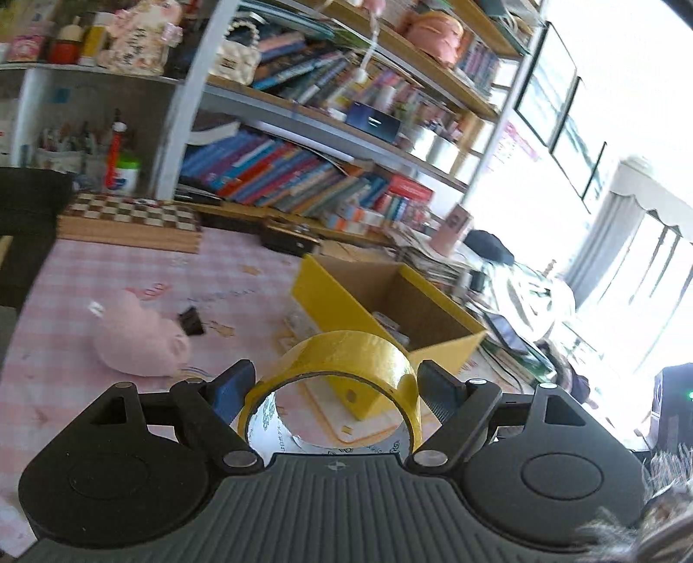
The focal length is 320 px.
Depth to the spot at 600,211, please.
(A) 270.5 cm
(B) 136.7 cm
A

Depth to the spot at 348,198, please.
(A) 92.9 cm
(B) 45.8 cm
A

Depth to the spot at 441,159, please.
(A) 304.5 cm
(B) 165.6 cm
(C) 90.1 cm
C

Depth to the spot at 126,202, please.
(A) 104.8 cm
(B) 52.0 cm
B

